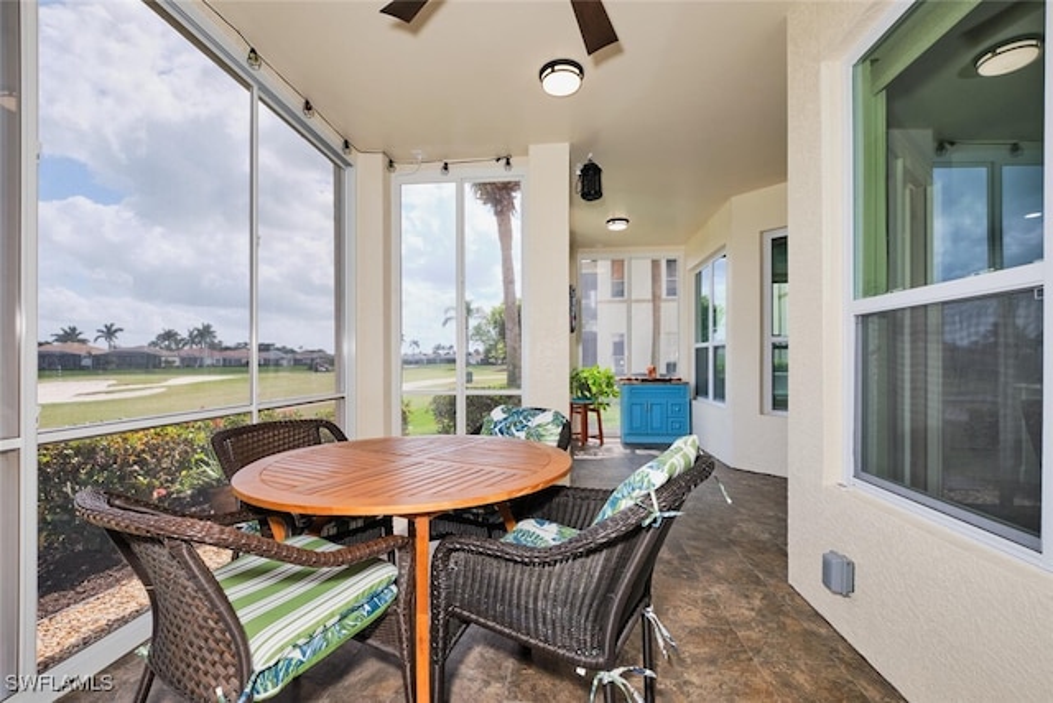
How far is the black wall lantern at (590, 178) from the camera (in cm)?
343.8
